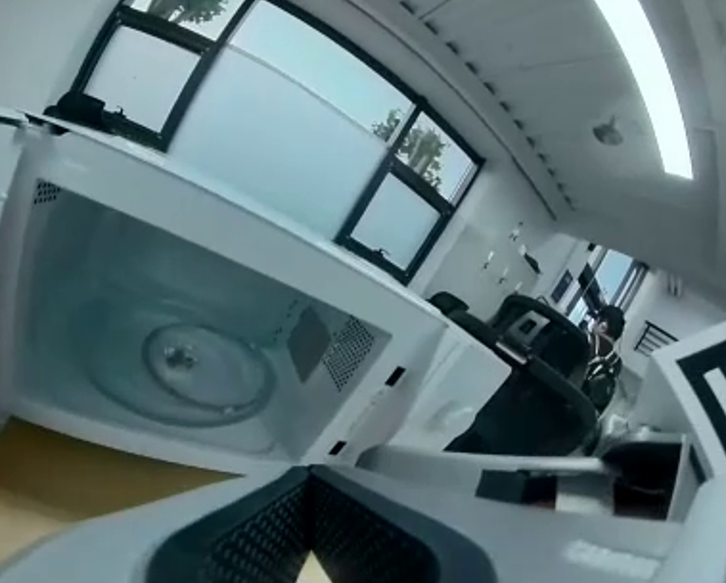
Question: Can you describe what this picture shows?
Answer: A tilted wide-angle view of a bright room shows an open white microwave on a wooden surface, with dark-framed windows behind it and a person in the background.

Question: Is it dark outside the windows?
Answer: No, it's light outside

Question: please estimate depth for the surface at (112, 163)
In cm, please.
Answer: 11.4 cm.

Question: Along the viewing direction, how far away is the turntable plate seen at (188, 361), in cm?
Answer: 30.3 cm.

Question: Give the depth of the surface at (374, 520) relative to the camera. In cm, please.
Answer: 7.0 cm.

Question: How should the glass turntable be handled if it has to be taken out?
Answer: Lift it level, gripping the rim

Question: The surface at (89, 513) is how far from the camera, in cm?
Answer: 11.3 cm.

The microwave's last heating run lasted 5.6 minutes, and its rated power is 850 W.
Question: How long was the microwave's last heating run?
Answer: The microwave's last heating run lasted 5.6 minutes.

